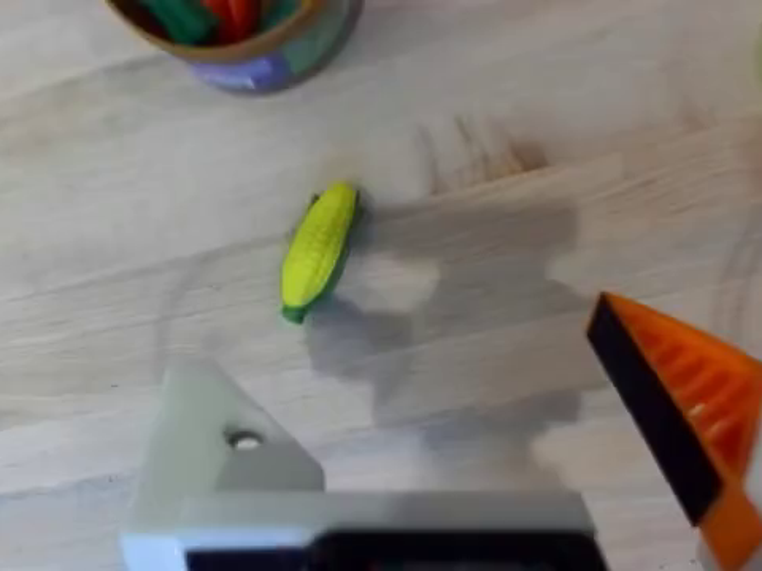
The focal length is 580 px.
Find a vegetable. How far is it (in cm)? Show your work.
Position in the image: (319, 251)
Edges: (293, 320), (341, 181)
Apparent span = √((341 − 293)² + (320 − 181)²) = 147 px
Physical span ≈ 9.2 cm
Distance = focal length × physical span / apparent span = 580 × 9.2 / 147 = 36.3 cm
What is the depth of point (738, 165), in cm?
34.0
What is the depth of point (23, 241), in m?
0.416
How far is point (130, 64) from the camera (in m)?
0.395
